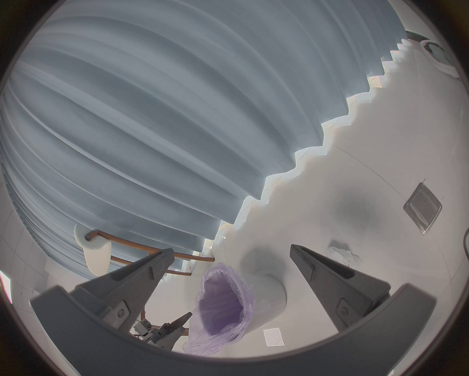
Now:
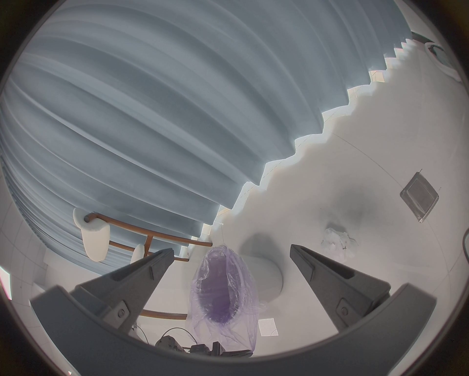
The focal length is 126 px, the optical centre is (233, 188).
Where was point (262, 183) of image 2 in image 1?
[263, 198]
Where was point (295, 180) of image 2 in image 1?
[296, 194]
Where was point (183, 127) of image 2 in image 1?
[181, 146]
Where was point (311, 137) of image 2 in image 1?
[311, 149]
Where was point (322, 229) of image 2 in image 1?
[325, 246]
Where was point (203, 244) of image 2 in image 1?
[205, 259]
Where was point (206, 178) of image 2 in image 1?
[206, 194]
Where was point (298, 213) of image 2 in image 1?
[300, 228]
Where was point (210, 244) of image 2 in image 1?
[212, 259]
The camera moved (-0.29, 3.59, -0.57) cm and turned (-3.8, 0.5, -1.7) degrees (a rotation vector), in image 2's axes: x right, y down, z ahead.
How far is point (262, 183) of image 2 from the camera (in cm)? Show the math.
In image 1: (263, 198)
Lens distortion: small
With the camera's turn undone = (263, 198) rotated by (3.8, -0.5, 1.7) degrees = (262, 190)
Parallax in y = 190 - 183 = 7 px, too small to triangulate
Estimated depth ~ 68.6 cm
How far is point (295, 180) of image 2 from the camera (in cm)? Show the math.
In image 1: (296, 194)
Lens distortion: small
With the camera's turn undone = (296, 194) rotated by (3.8, -0.5, 1.7) degrees = (294, 187)
Parallax in y = 187 - 180 = 7 px, too small to triangulate
Estimated depth ~ 53.0 cm
